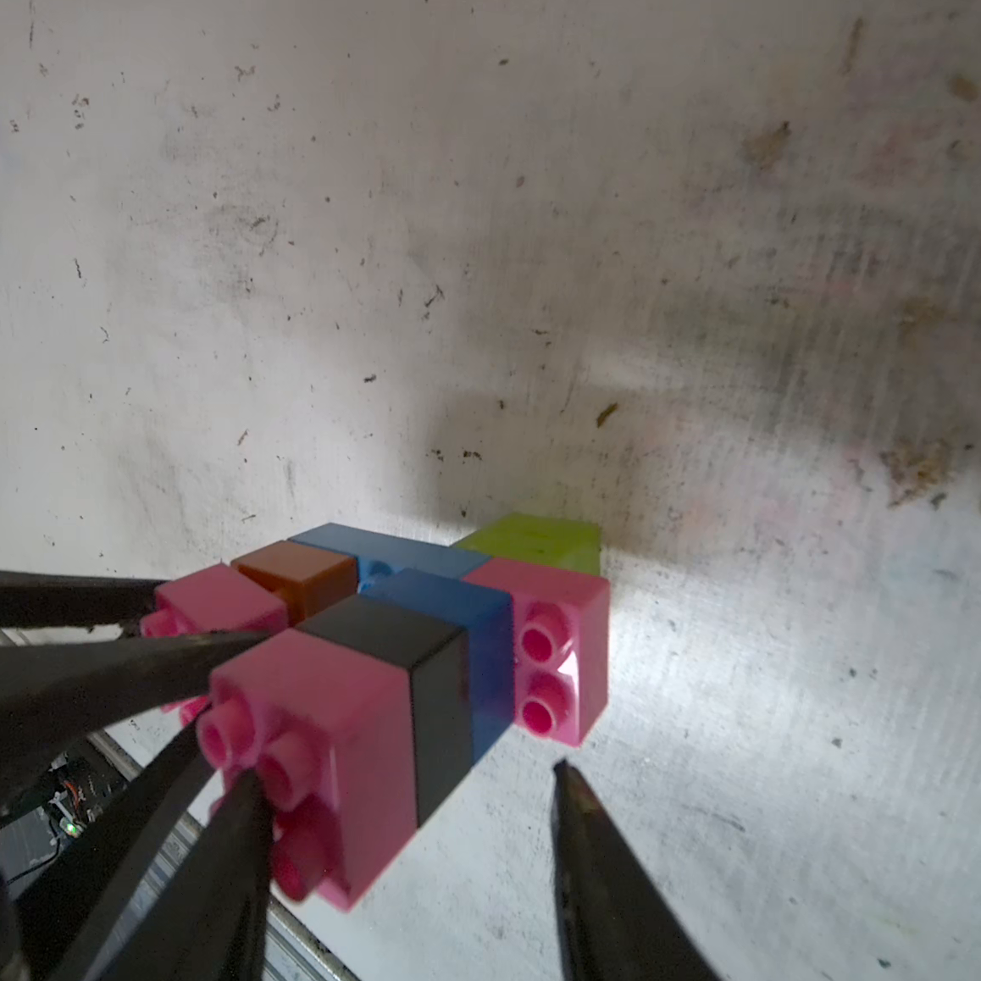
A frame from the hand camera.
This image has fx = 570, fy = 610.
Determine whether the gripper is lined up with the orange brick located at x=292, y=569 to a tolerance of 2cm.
no
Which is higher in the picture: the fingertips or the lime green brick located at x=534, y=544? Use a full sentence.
In the picture, the lime green brick located at x=534, y=544 appears higher than the fingertips.
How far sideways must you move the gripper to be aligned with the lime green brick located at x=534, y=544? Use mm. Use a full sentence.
The side-to-side move that centers the gripper on the lime green brick located at x=534, y=544 is 34mm right.
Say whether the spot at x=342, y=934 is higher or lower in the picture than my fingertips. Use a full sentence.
The spot at x=342, y=934 is lower in the picture.
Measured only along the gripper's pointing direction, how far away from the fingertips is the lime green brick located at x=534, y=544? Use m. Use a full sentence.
Depth-wise, along the approach, the lime green brick located at x=534, y=544 lies in front of the fingers by 0.082m.
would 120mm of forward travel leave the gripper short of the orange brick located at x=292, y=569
no
